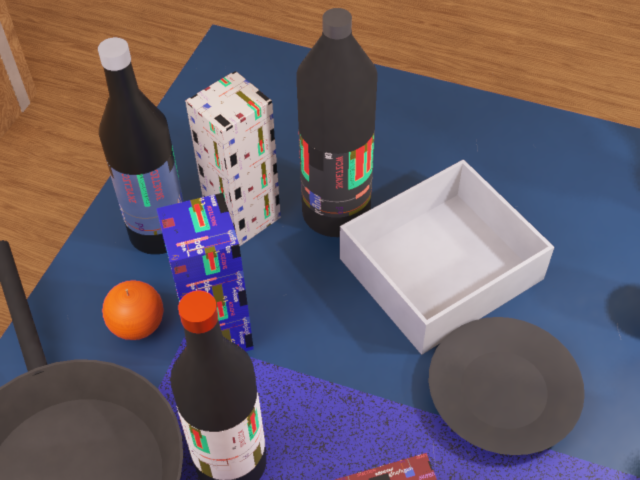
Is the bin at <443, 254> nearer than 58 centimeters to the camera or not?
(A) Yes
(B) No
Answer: (B) No
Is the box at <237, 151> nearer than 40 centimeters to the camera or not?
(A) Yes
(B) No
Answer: (B) No
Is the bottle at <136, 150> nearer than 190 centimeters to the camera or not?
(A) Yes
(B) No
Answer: (A) Yes
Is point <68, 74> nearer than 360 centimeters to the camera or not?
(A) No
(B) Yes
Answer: (B) Yes
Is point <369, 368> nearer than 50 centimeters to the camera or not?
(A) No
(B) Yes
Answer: (A) No
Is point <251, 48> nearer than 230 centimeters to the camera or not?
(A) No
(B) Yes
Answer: (B) Yes
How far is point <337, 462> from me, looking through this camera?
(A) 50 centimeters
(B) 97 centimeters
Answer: (B) 97 centimeters
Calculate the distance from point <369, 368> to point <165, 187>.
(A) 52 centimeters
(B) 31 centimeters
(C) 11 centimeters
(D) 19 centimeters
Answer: (B) 31 centimeters
